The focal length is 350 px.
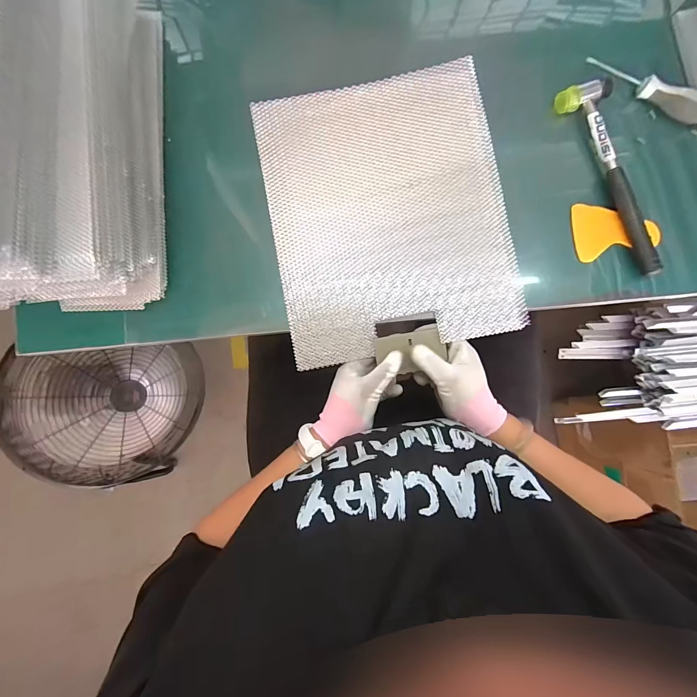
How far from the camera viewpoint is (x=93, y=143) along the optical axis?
0.315m

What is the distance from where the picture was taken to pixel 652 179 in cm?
52.0

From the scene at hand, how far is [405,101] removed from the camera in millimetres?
424

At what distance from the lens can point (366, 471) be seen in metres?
0.285

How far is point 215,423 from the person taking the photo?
41.07 inches

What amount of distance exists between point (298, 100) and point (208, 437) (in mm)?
900

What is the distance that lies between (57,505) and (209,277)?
4.593 ft

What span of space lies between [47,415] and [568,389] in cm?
135.1

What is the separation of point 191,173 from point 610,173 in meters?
0.655

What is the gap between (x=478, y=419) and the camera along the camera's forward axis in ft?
1.283

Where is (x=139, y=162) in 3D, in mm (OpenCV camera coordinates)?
(-228, -203, 381)

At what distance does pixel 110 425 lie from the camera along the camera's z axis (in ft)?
2.716

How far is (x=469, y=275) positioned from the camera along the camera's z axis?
420mm

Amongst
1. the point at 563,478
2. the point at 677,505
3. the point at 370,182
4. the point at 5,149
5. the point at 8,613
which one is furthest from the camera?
the point at 8,613

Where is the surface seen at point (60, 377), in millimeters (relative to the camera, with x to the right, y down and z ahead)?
(-632, 63, 767)

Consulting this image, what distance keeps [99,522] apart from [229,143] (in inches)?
64.91

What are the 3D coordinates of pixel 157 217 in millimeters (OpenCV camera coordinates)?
(-219, -151, 403)

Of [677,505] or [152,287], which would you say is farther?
[677,505]

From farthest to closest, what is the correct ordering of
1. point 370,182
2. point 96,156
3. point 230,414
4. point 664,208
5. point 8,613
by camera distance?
point 8,613, point 230,414, point 664,208, point 370,182, point 96,156

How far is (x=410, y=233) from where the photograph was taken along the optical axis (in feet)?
1.375

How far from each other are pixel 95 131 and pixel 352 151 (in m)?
0.263

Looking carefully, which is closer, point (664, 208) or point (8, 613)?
point (664, 208)

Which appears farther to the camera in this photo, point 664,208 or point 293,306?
point 664,208
